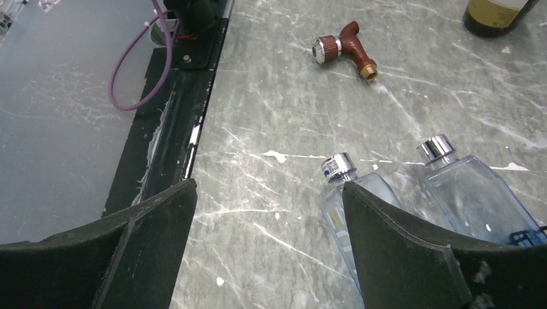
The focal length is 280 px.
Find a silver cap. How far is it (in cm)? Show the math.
Location: (337, 167)
Edges: (323, 172), (351, 160)
Apparent size = √((351 - 323)² + (172 - 160)²) = 30 px
Physical size ≈ 3.2 cm
Distance = focal length · physical size / apparent size = 280 · 3.2 / 30 = 29.9 cm
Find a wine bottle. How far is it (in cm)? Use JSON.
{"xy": [493, 17], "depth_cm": 37.5}
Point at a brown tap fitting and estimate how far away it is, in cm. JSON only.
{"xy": [331, 46], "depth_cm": 40.8}
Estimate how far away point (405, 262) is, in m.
0.075
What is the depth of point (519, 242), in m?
0.247
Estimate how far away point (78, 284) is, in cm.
6.3
